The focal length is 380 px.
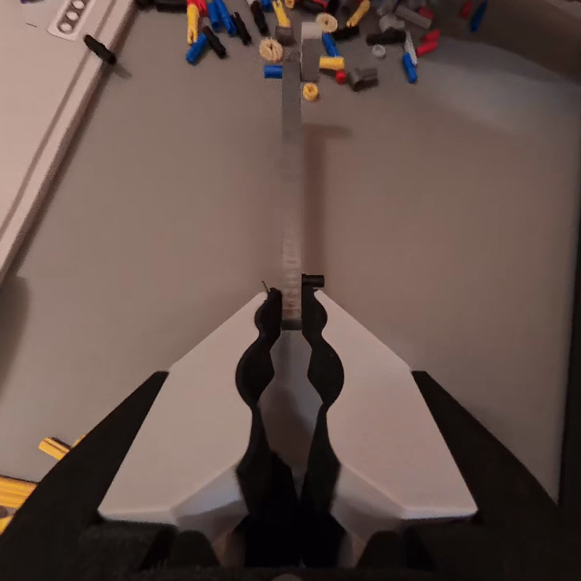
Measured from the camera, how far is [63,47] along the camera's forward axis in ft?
0.643

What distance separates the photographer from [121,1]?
21.2 cm

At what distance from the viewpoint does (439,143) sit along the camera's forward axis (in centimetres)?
22.6

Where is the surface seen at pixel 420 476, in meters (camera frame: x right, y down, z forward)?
(0.024, 0.035, 0.066)

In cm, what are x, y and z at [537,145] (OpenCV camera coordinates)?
(15.0, -8.4, 24.0)

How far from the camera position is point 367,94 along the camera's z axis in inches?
8.98

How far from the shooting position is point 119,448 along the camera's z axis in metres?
0.072

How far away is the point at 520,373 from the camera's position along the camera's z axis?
7.29 inches

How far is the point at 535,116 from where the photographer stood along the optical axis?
0.814 ft

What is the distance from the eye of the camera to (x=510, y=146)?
236 mm

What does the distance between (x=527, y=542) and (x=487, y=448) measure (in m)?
0.019

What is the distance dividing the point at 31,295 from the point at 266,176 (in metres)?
0.118

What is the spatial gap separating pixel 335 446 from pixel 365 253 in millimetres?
133

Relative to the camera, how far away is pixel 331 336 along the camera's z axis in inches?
4.24

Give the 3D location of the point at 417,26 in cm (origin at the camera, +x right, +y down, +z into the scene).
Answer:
(7.9, -15.8, 25.5)
